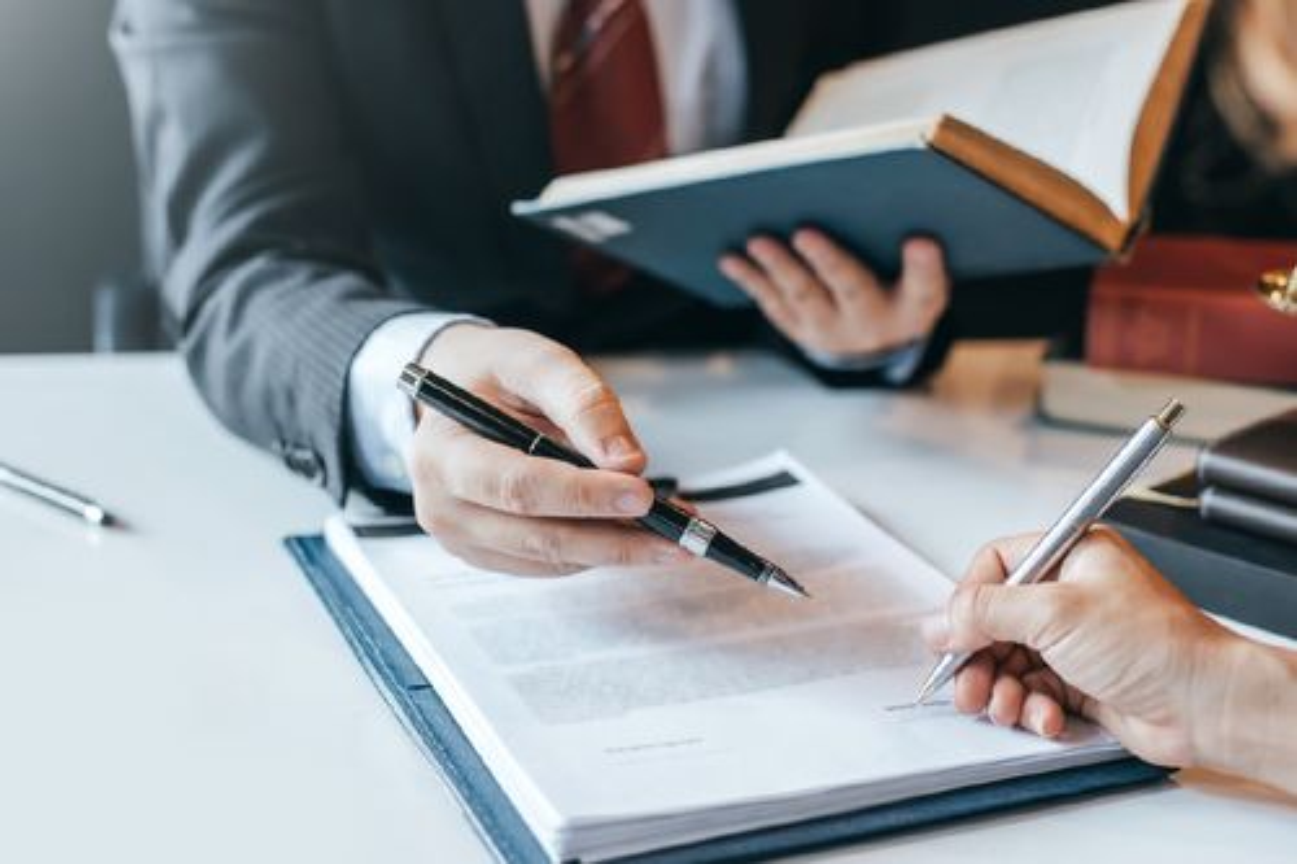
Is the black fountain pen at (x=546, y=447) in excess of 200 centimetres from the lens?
nope

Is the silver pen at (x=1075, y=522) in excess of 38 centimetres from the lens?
yep

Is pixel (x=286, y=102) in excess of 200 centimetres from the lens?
nope

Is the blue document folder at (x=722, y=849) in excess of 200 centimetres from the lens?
nope

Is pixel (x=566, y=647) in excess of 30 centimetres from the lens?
yep

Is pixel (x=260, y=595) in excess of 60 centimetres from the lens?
yep

